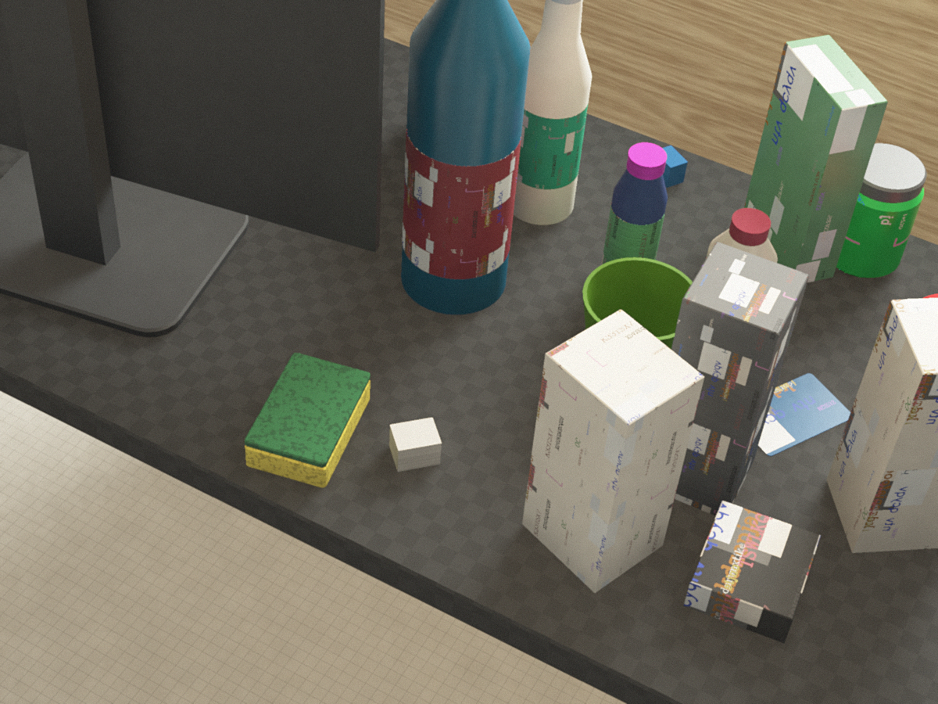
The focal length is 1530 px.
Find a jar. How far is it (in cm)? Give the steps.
Position in the image: (883, 213)
Edge pixels: (865, 277), (905, 149)
Size in the image = sqrt((905 - 865)^2 + (277 - 149)^2) = 134 px
Physical size: about 11.1 cm
Depth = focal length * physical size / size in the image = 1530 * 11.1 / 134 = 126.7 cm
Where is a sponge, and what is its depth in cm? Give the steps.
Position in the image: (308, 419)
Edge pixels: (267, 399), (348, 439)
Size in the image = sqrt((348 - 267)^2 + (439 - 399)^2) = 90 px
Physical size: about 6.8 cm
Depth = focal length * physical size / size in the image = 1530 * 6.8 / 90 = 115.6 cm
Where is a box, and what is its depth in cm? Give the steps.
Position in the image: (609, 447)
Edge pixels: (534, 433), (681, 469)
Size in the image = sqrt((681 - 534)^2 + (469 - 433)^2) = 151 px
Physical size: about 10.1 cm
Depth = focal length * physical size / size in the image = 1530 * 10.1 / 151 = 102.3 cm
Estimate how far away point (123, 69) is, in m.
1.131
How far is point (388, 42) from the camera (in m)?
1.509
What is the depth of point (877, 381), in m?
1.040
